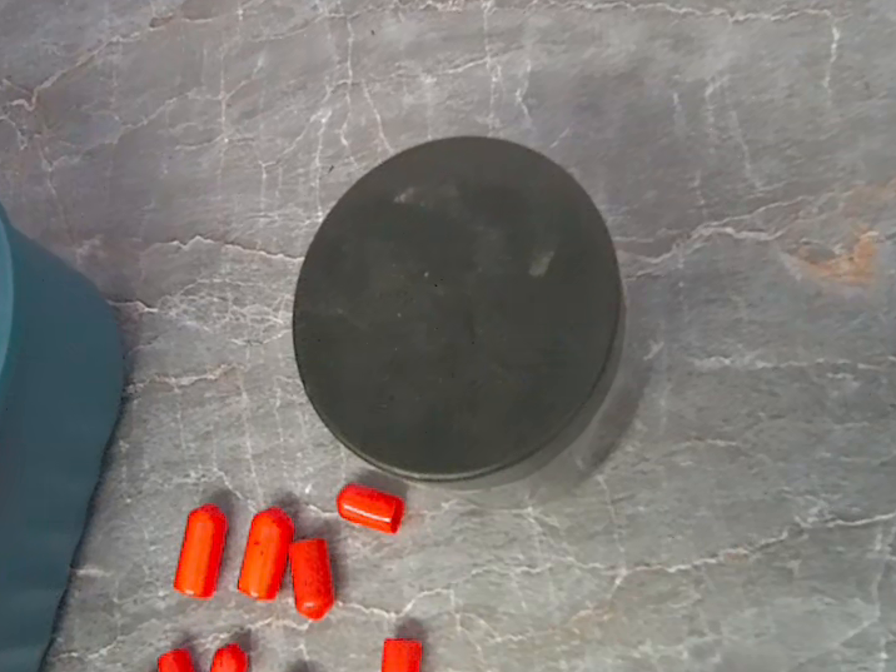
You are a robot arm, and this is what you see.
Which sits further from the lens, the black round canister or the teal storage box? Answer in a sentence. In this photo, of the teal storage box and the black round canister, the more distant one is the teal storage box.
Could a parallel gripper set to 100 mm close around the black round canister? yes
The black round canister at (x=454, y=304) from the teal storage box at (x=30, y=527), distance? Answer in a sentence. The black round canister and the teal storage box are 133 mm apart.
